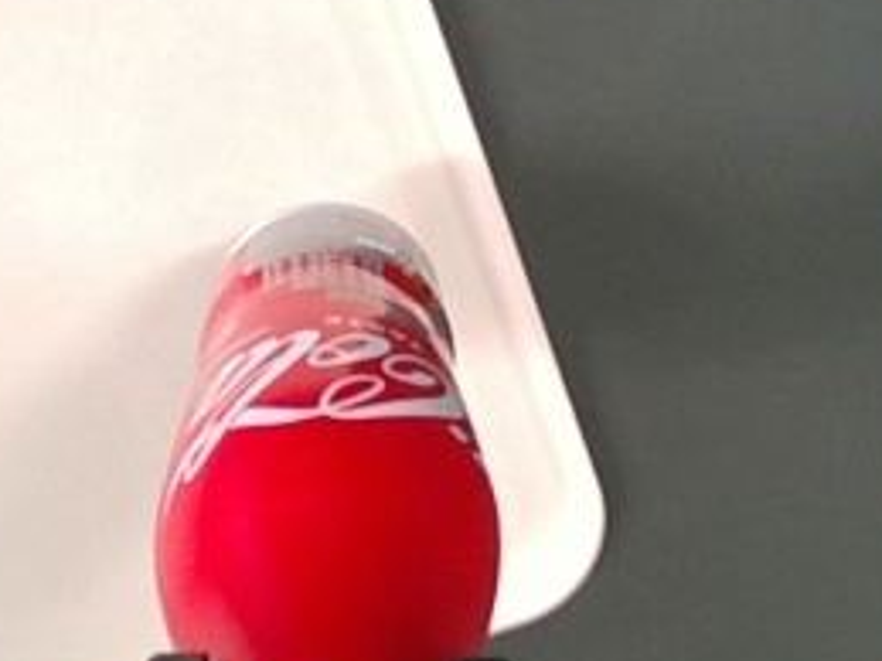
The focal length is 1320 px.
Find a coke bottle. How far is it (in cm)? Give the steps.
Location: (325, 550)
Edges: (171, 637), (485, 637)
Apparent size = 485 - 171 = 314 px
Real size: about 3.9 cm
Depth = focal length * real size / apparent size = 1320 * 3.9 / 314 = 16.4 cm
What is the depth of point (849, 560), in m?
0.386
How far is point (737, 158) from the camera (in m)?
0.346
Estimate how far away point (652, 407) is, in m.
0.367
